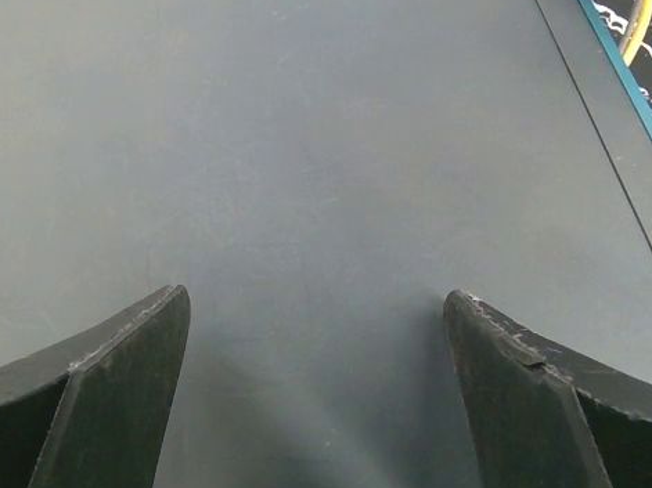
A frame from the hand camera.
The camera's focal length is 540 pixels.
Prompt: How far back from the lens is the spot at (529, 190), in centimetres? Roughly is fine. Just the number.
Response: 17

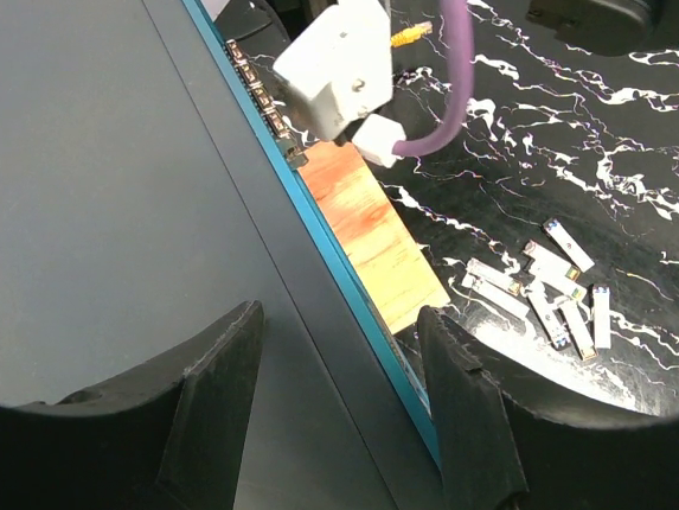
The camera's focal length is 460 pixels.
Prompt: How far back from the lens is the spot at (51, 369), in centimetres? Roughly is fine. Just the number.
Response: 18

